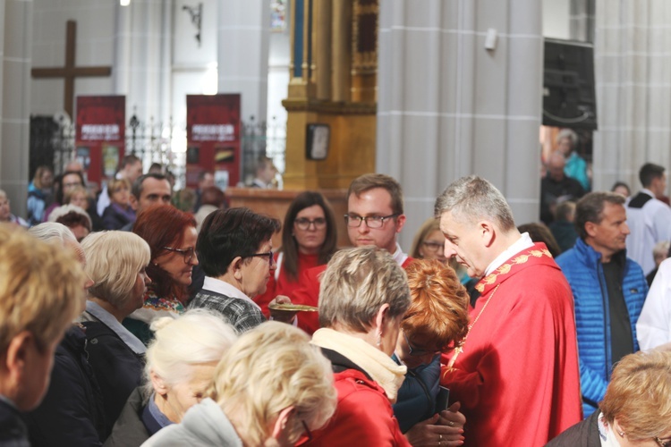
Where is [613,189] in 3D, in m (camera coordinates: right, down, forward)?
(3.43, -0.41, 21.99)

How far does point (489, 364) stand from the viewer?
5.79 meters

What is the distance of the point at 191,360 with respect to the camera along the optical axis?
175 inches

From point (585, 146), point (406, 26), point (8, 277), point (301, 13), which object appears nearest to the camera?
point (8, 277)

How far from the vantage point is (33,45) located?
41555 mm

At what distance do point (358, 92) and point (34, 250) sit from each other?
14.8 meters

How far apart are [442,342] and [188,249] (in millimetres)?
2064

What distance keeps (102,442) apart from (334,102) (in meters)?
12.0

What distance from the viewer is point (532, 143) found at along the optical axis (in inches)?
468

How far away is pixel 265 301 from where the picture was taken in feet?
29.3

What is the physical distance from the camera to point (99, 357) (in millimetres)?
5866

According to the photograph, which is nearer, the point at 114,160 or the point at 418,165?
the point at 418,165

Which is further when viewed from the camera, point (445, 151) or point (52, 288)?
point (445, 151)

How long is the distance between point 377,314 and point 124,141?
19534 mm

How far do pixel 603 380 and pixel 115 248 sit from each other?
3.13 meters

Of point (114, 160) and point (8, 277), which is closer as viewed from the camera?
point (8, 277)

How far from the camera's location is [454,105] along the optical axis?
1164cm

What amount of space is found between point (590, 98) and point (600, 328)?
9.34 metres

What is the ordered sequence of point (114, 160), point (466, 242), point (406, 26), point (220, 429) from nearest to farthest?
point (220, 429) → point (466, 242) → point (406, 26) → point (114, 160)

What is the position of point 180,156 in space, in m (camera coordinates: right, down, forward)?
(-3.05, -1.31, 34.95)

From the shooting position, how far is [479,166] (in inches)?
464

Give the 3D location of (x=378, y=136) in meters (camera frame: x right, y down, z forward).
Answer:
(0.29, -0.58, 11.84)

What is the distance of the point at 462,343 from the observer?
5994mm
